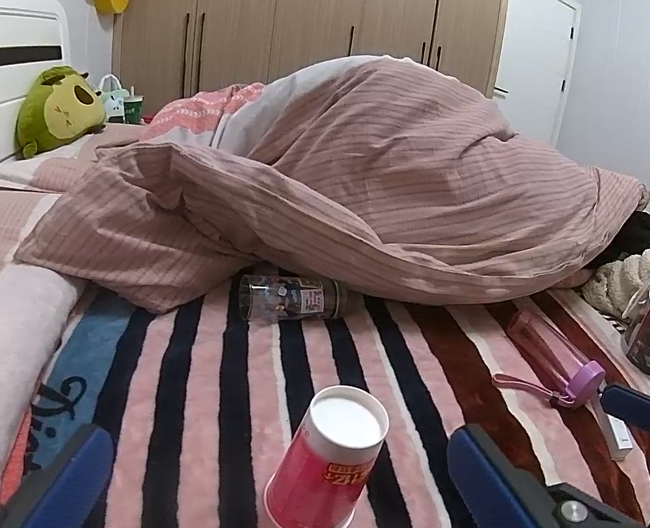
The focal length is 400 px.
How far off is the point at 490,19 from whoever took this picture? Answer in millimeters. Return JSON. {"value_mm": 1857}
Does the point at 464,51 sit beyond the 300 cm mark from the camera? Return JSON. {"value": false}
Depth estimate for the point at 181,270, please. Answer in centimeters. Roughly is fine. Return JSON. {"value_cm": 51}
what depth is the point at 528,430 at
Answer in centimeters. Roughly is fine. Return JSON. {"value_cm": 41}
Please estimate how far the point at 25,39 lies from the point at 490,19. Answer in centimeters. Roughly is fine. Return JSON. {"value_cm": 224}
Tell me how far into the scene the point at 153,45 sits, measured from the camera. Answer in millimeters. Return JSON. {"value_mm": 1744}
